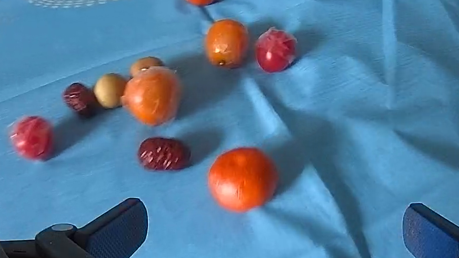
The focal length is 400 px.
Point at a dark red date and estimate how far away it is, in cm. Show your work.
Location: (163, 154)
Opposite edges: (164, 137), (164, 170)
Size in the image = 170 - 137 = 33 px
Actual size ≈ 2.0 cm
Distance from the camera = focal length · actual size / size in the image = 400 · 2.0 / 33 = 24.2 cm
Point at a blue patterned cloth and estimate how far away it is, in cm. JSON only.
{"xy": [437, 75], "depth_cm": 29.1}
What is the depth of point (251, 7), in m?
0.356
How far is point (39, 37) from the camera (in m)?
0.335
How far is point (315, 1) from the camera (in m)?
0.363
